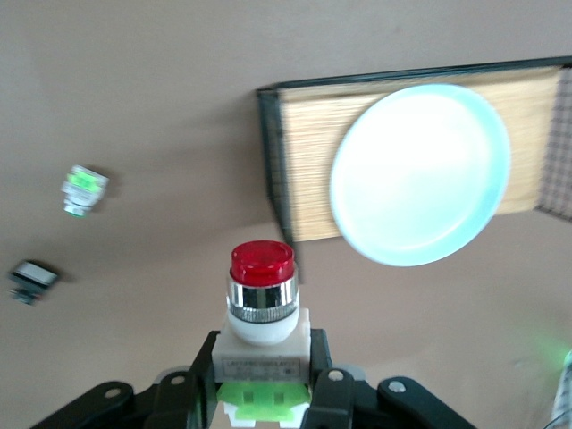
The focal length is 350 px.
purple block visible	no
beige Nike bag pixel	not found
red button pixel	(x=262, y=300)
